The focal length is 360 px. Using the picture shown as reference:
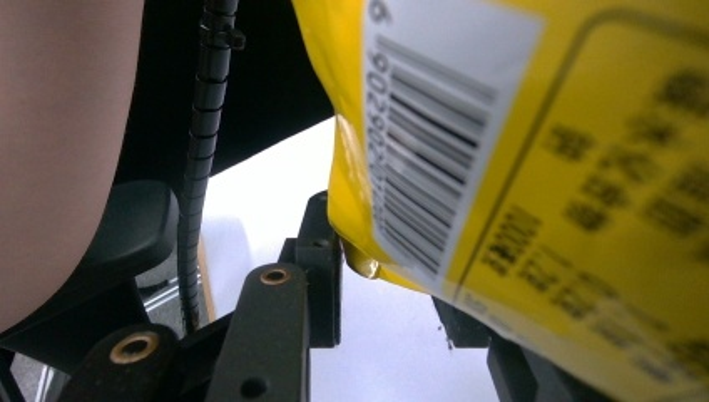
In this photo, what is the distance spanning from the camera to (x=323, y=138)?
0.359 metres

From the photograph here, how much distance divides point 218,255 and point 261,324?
0.244 meters

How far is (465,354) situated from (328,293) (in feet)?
0.432

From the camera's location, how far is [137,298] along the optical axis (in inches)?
10.93

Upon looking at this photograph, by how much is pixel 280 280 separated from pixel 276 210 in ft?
0.771

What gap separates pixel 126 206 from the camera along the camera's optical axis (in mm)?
243

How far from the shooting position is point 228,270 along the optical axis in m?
0.276

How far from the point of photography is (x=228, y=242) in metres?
0.297

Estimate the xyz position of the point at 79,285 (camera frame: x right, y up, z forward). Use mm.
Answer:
(-159, -49, 209)

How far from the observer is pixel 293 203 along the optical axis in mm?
306

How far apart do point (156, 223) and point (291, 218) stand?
9.8 centimetres

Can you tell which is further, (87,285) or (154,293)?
(154,293)

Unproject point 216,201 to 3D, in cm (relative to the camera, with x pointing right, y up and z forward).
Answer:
(-12.8, -0.1, 33.7)

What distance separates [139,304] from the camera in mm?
280

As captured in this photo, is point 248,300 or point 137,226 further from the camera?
point 137,226

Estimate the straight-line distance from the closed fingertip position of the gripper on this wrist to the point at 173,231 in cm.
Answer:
18.2

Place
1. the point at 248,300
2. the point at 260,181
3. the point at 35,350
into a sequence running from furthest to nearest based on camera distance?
the point at 260,181
the point at 35,350
the point at 248,300

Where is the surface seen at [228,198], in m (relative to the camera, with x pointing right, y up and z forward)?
(-0.116, 0.002, 0.336)

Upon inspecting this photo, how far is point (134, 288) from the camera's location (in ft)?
0.888

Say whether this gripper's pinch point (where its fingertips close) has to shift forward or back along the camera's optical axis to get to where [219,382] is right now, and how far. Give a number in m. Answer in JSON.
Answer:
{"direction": "back", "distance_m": 0.059}

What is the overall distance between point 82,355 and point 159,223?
4.95 inches

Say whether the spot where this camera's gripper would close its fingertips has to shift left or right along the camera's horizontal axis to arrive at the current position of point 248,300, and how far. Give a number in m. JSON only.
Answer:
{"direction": "left", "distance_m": 0.029}

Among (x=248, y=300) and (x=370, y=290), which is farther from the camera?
(x=370, y=290)

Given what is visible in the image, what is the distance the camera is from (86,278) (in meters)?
0.210

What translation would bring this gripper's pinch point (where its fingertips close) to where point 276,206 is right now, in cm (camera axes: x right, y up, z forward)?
(-7.5, 0.1, 19.8)

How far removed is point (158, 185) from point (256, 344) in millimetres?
242

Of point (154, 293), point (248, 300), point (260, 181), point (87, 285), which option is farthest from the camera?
point (154, 293)
